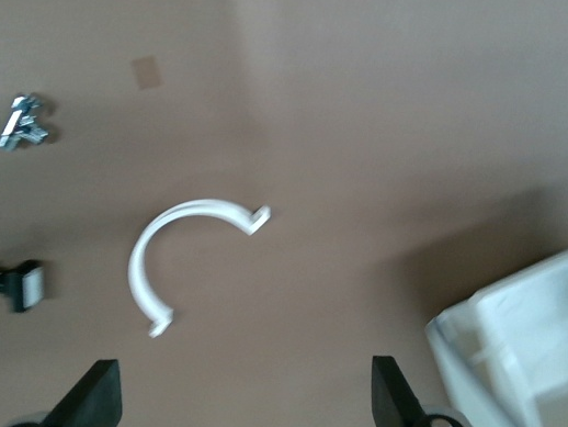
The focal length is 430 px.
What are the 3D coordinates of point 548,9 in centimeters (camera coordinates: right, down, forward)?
(29.0, -22.3, 46.2)

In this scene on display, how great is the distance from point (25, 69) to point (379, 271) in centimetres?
45.2

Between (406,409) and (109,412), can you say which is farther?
(109,412)

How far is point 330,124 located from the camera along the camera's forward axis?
469mm

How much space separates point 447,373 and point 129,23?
0.58m

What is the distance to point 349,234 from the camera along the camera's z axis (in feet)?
1.70

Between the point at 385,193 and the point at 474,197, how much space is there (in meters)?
0.12

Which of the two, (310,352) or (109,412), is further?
(310,352)

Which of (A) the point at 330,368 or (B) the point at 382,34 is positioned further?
(A) the point at 330,368

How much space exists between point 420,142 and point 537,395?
0.30m

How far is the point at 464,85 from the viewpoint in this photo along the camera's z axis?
477mm

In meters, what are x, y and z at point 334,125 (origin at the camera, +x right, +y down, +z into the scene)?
(0.056, -0.097, 0.470)

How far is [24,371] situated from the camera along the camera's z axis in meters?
0.51

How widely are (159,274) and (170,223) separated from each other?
0.07 metres

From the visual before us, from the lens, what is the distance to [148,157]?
0.45m

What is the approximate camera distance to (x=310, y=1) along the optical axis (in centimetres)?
42.2

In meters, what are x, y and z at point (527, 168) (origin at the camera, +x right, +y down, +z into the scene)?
(0.301, -0.056, 0.525)

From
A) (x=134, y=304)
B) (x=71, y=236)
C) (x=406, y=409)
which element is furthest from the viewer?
(x=134, y=304)

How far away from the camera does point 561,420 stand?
1.391 ft

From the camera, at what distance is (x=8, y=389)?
51.7 cm

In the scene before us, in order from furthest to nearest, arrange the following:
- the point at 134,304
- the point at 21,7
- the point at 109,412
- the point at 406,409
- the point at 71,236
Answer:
the point at 134,304, the point at 71,236, the point at 21,7, the point at 109,412, the point at 406,409

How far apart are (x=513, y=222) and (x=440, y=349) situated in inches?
7.50

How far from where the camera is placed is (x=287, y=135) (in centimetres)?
46.5
